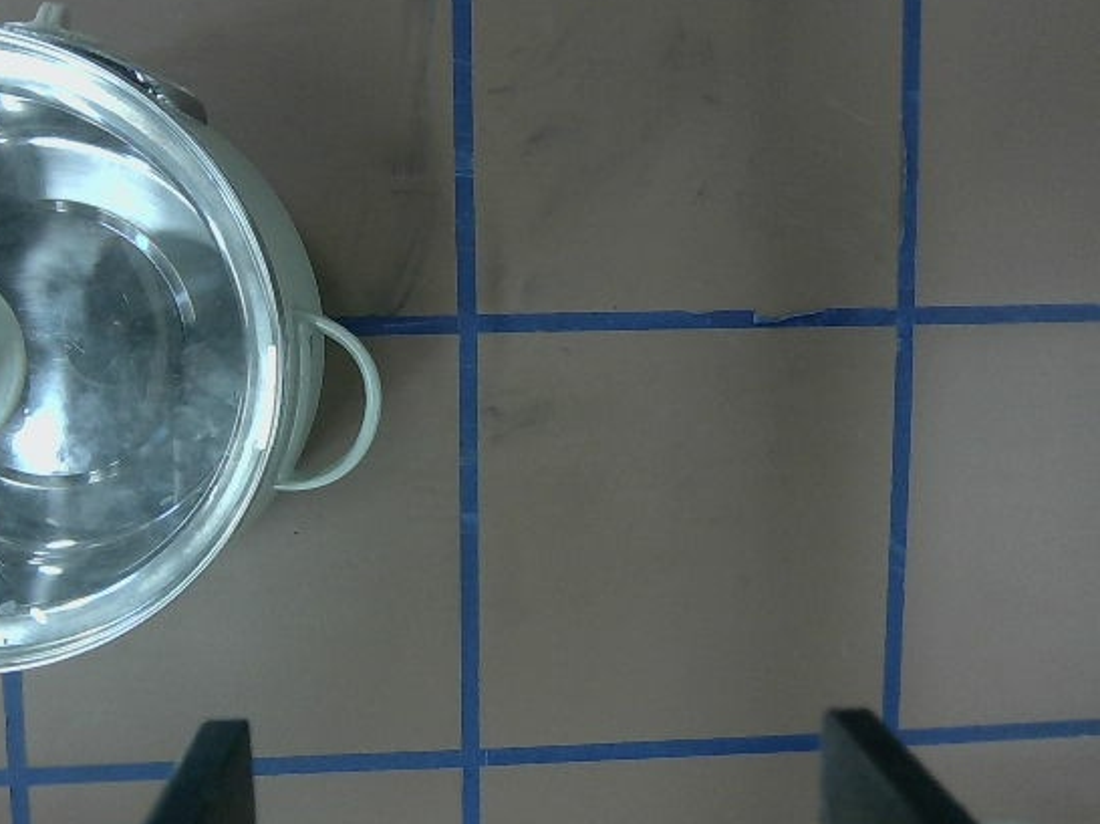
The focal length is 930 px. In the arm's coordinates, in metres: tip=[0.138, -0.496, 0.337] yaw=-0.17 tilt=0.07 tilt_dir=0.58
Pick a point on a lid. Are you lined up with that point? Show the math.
Lid: at (45, 339)
Going straight down, the gripper lands at: (454, 468)
Error right in the picture ≈ -0.170 m
Error up in the picture ≈ 0.071 m
Picture right, in the arm's axes = (cos(yaw), sin(yaw)) = (cos(-0.17), sin(-0.17)) = (0.986, -0.169)
Picture up, in the arm's axes = (-sin(yaw), cos(yaw)) = (0.169, 0.986)
Move = error right · picture right + error up · picture up = -0.170 · (0.986, -0.169) + 0.071 · (0.169, 0.986) = (-0.156, 0.099) m
Target = tip + move = (0.138, -0.496) + (-0.156, 0.099) = (-0.018, -0.397) m
Distance to move = √((-0.156)² + 0.099²) = 0.185 m
Lined up (within 0.02 m)? 0.185 ≥ 0.02, so no
